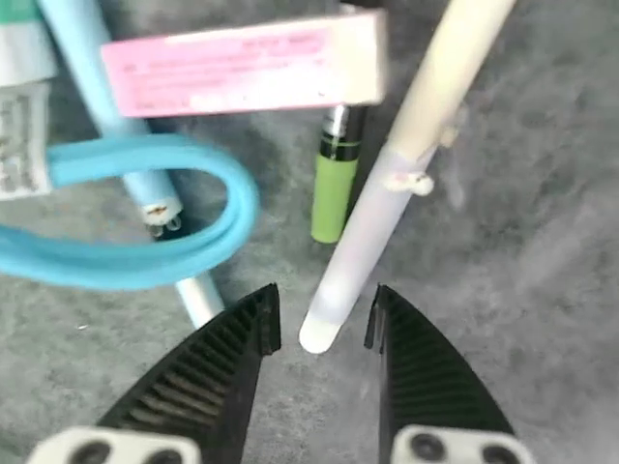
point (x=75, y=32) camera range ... 0.10 metres.
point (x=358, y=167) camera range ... 0.12 metres.
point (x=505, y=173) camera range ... 0.12 metres.
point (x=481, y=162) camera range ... 0.12 metres.
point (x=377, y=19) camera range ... 0.08 metres.
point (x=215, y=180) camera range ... 0.12 metres.
